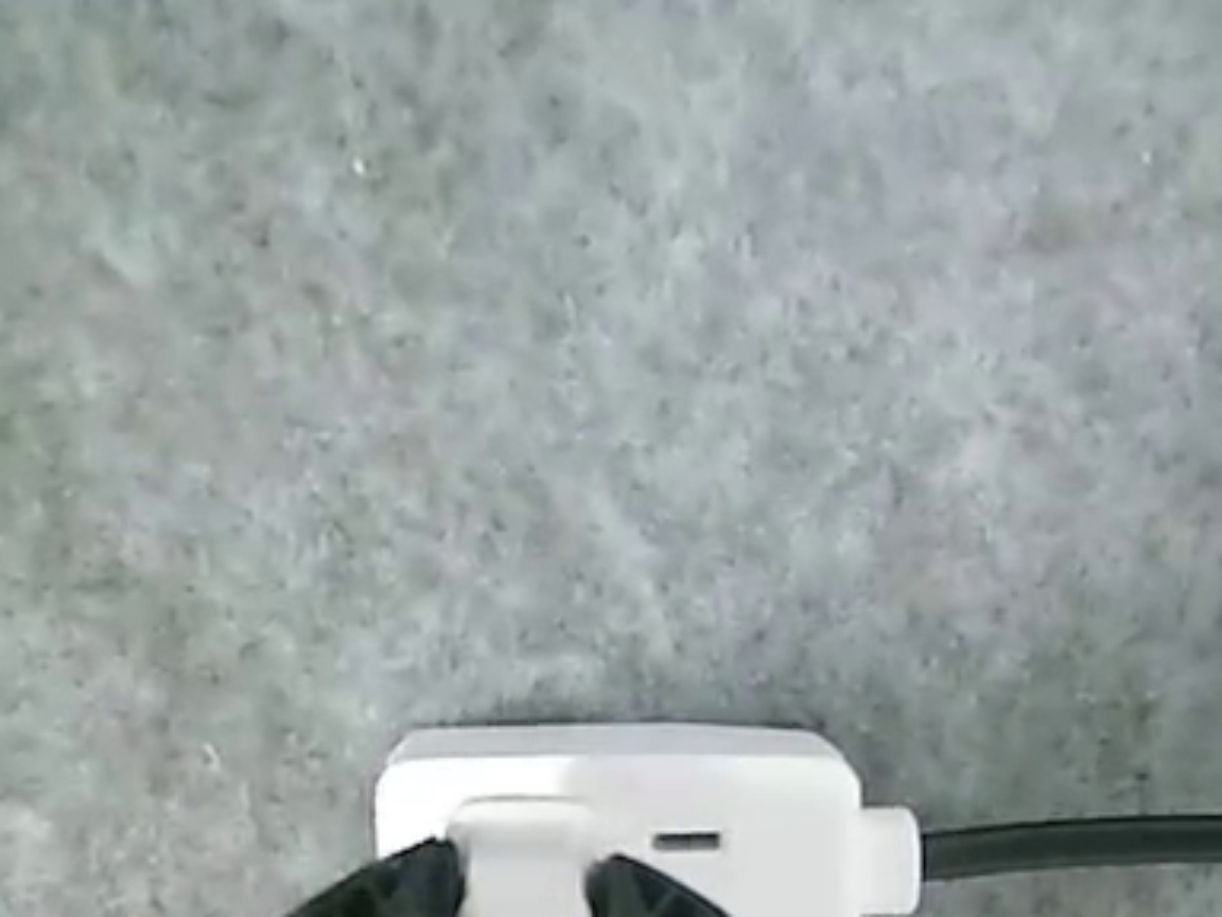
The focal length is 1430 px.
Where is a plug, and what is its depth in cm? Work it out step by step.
Position in the image: (755, 816)
Edge pixels: (380, 782), (918, 885)
Span in the image = sqrt((918 - 380)^2 + (885 - 782)^2) = 548 px
True span: about 5.6 cm
Depth = focal length * true span / span in the image = 1430 * 5.6 / 548 = 14.6 cm
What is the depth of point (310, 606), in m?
0.16
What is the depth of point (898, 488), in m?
0.16
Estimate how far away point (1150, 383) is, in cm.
15.6
